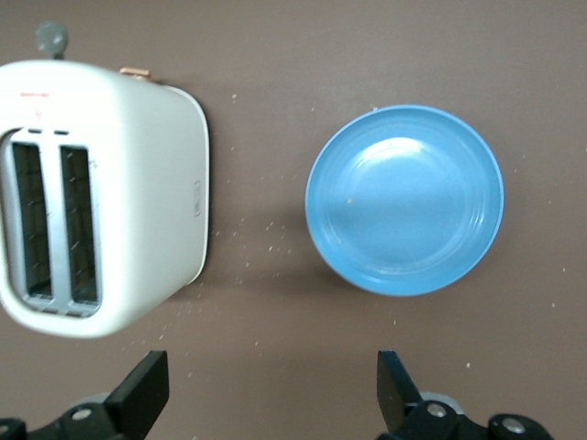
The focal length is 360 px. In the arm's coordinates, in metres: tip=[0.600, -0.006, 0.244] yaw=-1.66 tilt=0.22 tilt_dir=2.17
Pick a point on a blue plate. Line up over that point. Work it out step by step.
Blue plate: pixel (404, 192)
Where the gripper would land: (323, 232)
Offset right in the image ≈ 0.087 m
Offset up in the image ≈ 0.044 m
Image right, in the arm's axes = (cos(yaw), sin(yaw)) = (cos(-1.66), sin(-1.66)) = (-0.089, -0.996)
Image up, in the arm's axes = (-sin(yaw), cos(yaw)) = (0.996, -0.089)
Move = offset right × image right + offset up × image up = 0.087 × (-0.089, -0.996) + 0.044 × (0.996, -0.089) = (0.036, -0.091) m
Target = tip + move = (0.600, -0.006) + (0.036, -0.091) = (0.636, -0.097) m
Distance to move = √(0.036² + (-0.091)²) = 0.098 m
Already lined up (within 0.02 m)? 0.098 ≥ 0.02, so no
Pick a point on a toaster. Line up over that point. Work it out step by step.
Toaster: pixel (105, 169)
Where the gripper would land: (323, 232)
Offset right in the image ≈ -0.148 m
Offset up in the image ≈ 0.081 m
Image right, in the arm's axes = (cos(yaw), sin(yaw)) = (cos(-1.66), sin(-1.66)) = (-0.089, -0.996)
Image up, in the arm's axes = (-sin(yaw), cos(yaw)) = (0.996, -0.089)
Move = offset right × image right + offset up × image up = -0.148 × (-0.089, -0.996) + 0.081 × (0.996, -0.089) = (0.094, 0.140) m
Target = tip + move = (0.600, -0.006) + (0.094, 0.140) = (0.694, 0.134) m
Distance to move = √(0.094² + 0.140²) = 0.169 m
Already lined up (within 0.02 m)? 0.169 ≥ 0.02, so no
